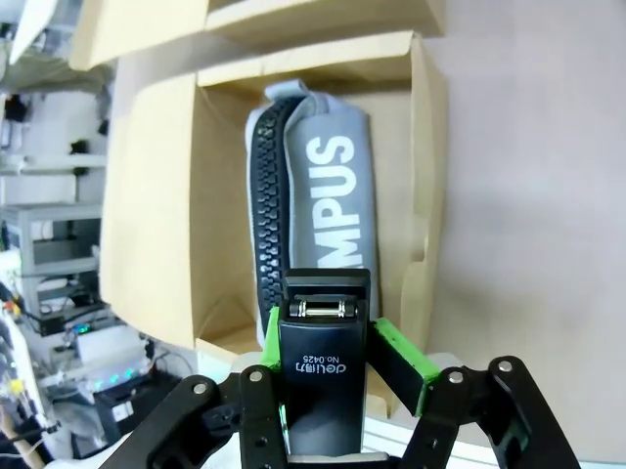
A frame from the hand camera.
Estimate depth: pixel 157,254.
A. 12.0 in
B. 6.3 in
A
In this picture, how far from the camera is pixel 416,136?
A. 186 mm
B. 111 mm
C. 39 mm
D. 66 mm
A
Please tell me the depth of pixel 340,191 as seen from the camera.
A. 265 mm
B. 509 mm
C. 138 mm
A
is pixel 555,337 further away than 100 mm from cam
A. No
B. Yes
B
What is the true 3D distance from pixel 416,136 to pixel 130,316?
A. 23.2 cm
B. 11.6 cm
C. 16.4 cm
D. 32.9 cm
D
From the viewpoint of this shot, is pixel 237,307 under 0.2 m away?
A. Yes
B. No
B
